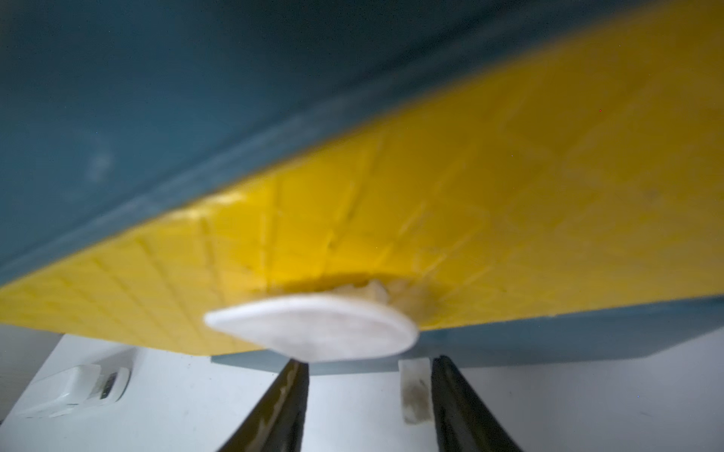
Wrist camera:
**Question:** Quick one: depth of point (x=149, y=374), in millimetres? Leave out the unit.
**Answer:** 234

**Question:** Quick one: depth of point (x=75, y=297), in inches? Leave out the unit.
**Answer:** 2.4

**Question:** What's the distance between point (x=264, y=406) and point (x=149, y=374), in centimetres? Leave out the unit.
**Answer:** 24.9

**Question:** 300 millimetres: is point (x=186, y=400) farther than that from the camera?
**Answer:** No.

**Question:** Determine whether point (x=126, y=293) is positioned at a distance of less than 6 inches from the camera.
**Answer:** Yes.

